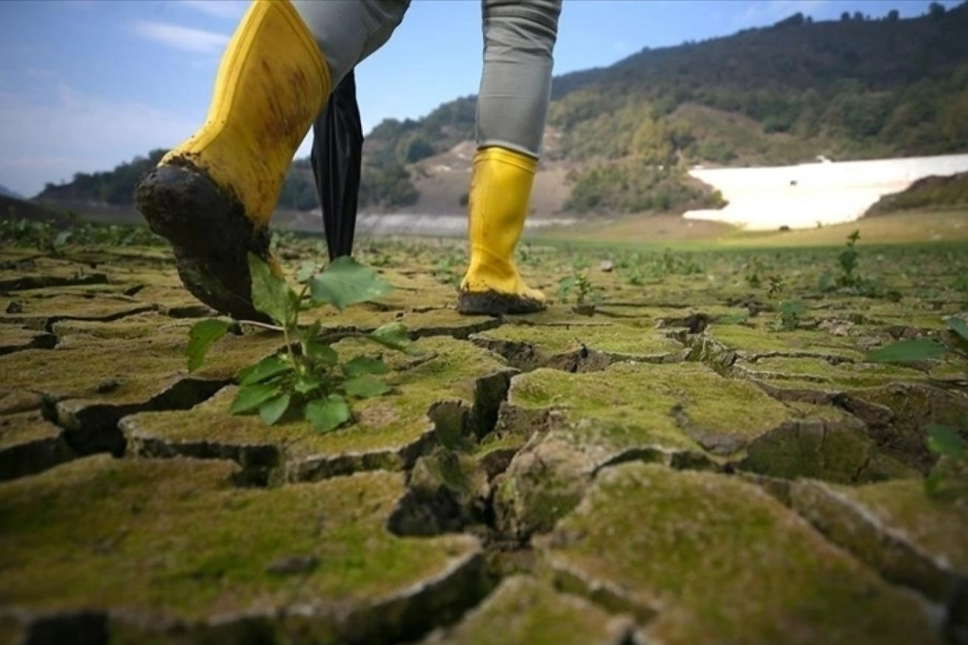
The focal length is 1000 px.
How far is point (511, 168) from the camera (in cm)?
186.7
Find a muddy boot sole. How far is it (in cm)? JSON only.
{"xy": [204, 237], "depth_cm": 136.9}
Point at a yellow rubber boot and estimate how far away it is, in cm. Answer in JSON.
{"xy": [498, 234], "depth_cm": 188.6}
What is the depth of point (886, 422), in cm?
129.0
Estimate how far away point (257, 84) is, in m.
1.430
